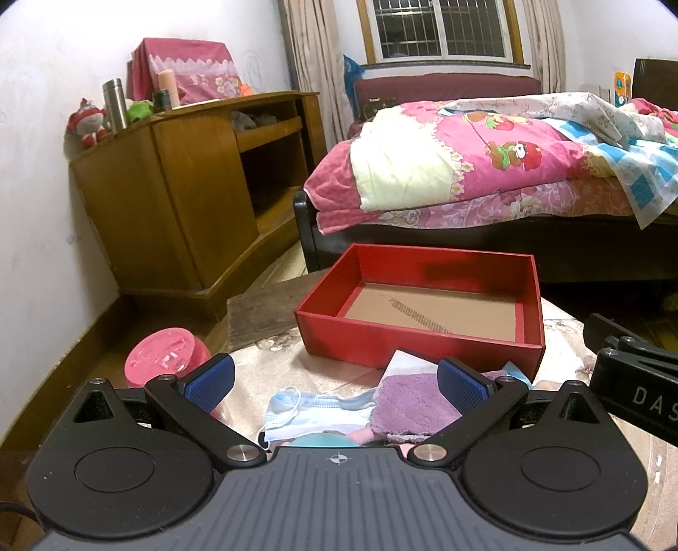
<question>The pink round lidded container seen at <165, 356> and the white sheet seen at <407, 360>: which is further from the camera?</question>
<answer>the white sheet</answer>
<question>Need to know the nearer one: the wooden cabinet seen at <191, 199> or the empty red box seen at <424, 335>.</question>
<answer>the empty red box</answer>
<question>Which is nearest the camera out of pixel <512, 299> and the light blue face mask seen at <305, 411>?</question>
<answer>the light blue face mask seen at <305, 411></answer>
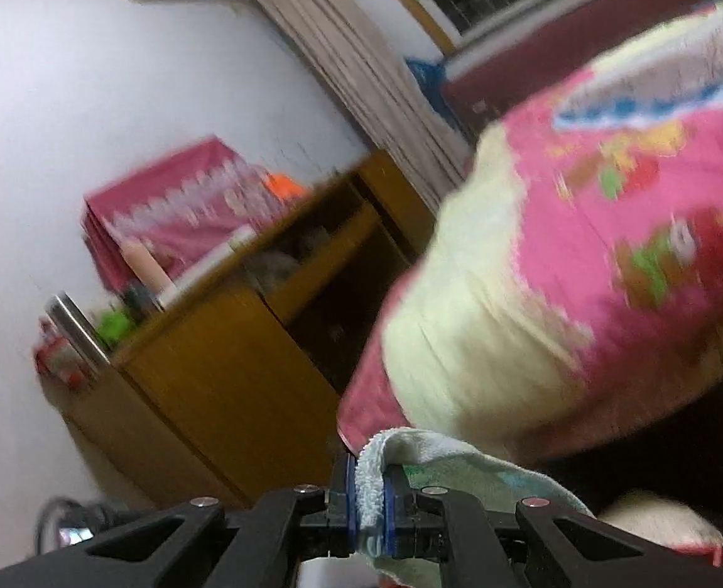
<question>Pixel <608, 551> and pixel <536, 126>: which is further from the camera?</question>
<answer>pixel <536, 126></answer>
<question>Which is nearest the camera out of pixel <718, 342> and pixel <362, 24>?</question>
<answer>pixel <718, 342></answer>
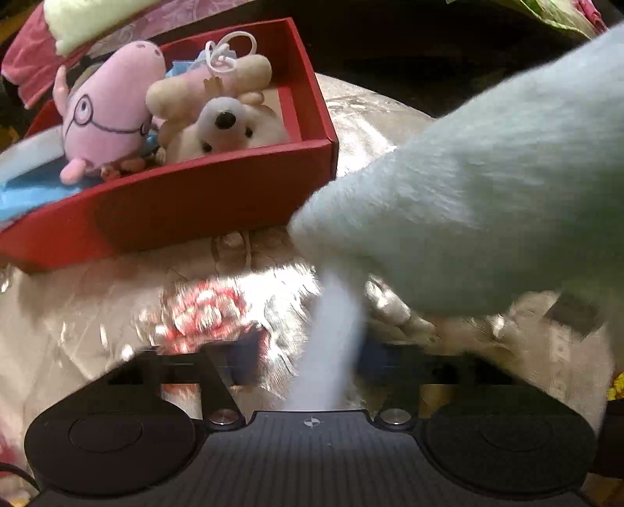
<question>Pixel <435, 82> and the pink pig plush seen at <105, 113>: which is further from the camera?</question>
<answer>pixel <435, 82></answer>
<question>Which is nearest the camera out of pixel <238, 494> and the red box seen at <218, 195>?</question>
<answer>pixel <238, 494></answer>
